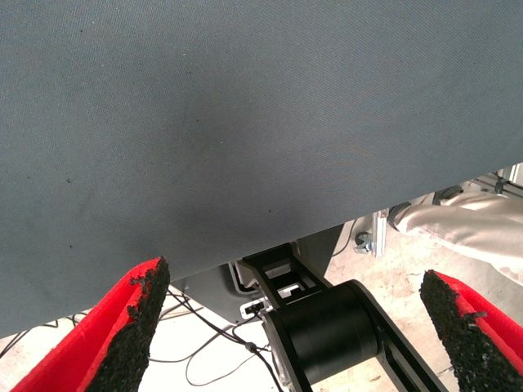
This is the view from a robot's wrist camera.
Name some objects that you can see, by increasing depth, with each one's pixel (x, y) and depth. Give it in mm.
black metal frame: [316, 330]; 463 mm
beige fabric curtain: [485, 226]; 1145 mm

